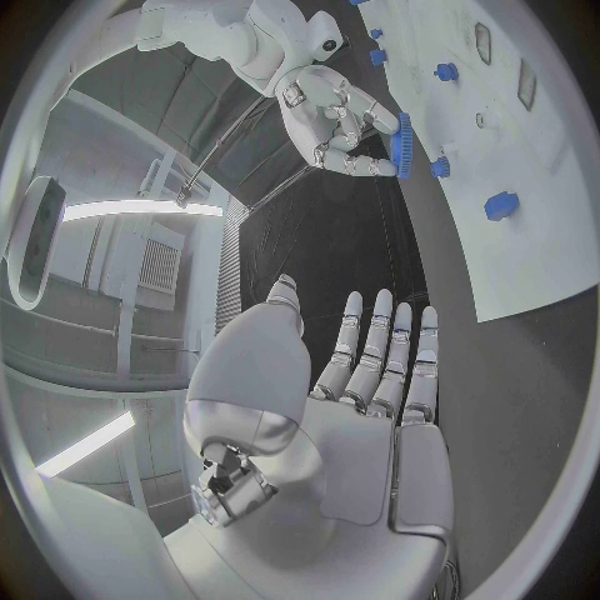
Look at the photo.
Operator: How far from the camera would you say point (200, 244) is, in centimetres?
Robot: Its depth is about 199.6 cm.
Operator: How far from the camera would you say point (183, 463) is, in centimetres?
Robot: Depth: 148.9 cm.
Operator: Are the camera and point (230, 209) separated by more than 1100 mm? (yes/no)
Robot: Yes.
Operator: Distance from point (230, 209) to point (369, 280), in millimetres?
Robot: Looks like 1690 mm.
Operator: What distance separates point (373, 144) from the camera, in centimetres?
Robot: Depth: 71.3 cm.
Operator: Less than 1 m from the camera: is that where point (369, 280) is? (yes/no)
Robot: Yes.
